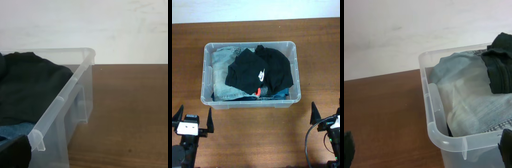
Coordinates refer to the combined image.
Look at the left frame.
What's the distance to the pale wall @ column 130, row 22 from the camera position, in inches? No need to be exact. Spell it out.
twenty-one inches
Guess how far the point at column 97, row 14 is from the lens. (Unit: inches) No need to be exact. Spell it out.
twenty-two inches
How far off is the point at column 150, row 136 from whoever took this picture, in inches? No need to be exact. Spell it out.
twelve inches
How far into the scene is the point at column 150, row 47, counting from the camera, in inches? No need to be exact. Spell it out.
twenty-two inches
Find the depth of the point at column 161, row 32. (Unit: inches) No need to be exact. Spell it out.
twenty-one inches
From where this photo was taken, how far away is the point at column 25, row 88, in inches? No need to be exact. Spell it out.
eleven inches
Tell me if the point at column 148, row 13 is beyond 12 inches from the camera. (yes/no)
yes
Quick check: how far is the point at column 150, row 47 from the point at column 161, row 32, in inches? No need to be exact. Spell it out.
two inches
